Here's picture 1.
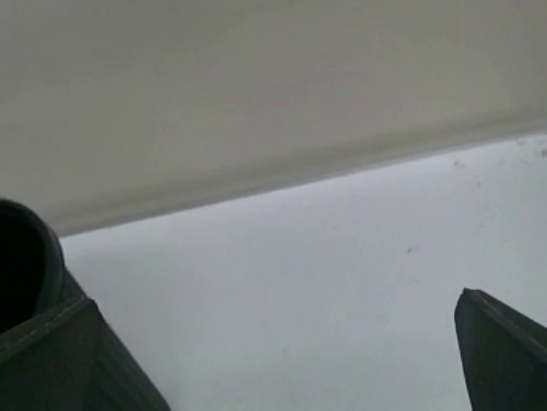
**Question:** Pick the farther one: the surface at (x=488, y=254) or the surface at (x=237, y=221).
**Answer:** surface at (x=237, y=221)

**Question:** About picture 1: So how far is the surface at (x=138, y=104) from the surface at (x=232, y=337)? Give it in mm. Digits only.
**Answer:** 297

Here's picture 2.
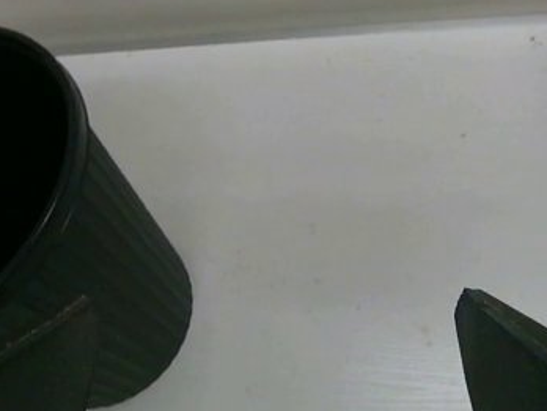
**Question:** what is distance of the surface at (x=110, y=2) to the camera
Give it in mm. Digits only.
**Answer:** 748

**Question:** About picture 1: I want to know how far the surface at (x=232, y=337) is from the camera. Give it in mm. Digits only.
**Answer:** 674

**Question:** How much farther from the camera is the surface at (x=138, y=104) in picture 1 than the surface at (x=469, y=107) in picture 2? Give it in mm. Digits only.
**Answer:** 125

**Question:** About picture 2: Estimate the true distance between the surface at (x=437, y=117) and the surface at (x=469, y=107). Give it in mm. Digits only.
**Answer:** 33

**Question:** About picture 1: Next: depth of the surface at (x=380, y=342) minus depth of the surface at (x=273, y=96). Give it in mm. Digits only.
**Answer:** -126

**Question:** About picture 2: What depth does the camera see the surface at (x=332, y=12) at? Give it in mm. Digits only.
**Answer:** 718

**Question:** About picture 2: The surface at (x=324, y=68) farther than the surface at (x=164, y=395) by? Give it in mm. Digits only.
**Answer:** 137

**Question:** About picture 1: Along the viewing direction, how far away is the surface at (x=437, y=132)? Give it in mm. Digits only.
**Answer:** 774

